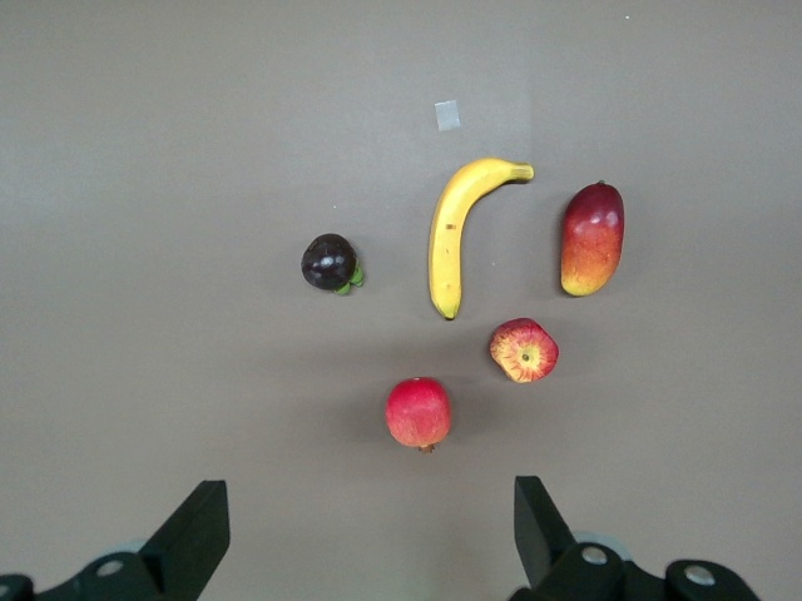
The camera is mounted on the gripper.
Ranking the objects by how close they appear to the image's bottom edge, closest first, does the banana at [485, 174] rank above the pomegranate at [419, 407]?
No.
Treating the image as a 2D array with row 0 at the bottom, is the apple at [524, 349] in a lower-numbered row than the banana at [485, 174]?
Yes.
